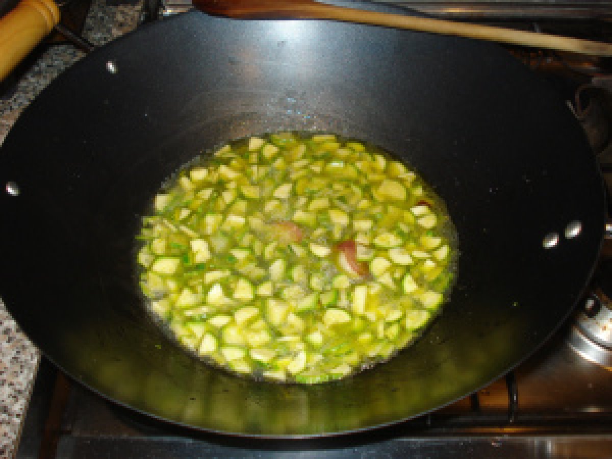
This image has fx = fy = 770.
**From the surface at <569, 365>, how far is the surface at <23, 29>? A rough figure will do. Answer in a sentence.**
It comes to 36 centimeters.

**From the diced zucchini at pixel <284, 262>, how far is the surface at <116, 203>? A rough figure will do. Answer in a sentence.**
It comes to 11 centimeters.

**For this image, determine the depth of the diced zucchini at pixel <284, 262>. A rough figure will do. Tell me briefly.**
46 centimeters, roughly.

**From where this photo was taken, how far away is the surface at <161, 171>? A rough figure will do. Tell me briefly.**
Depth: 50 centimeters.

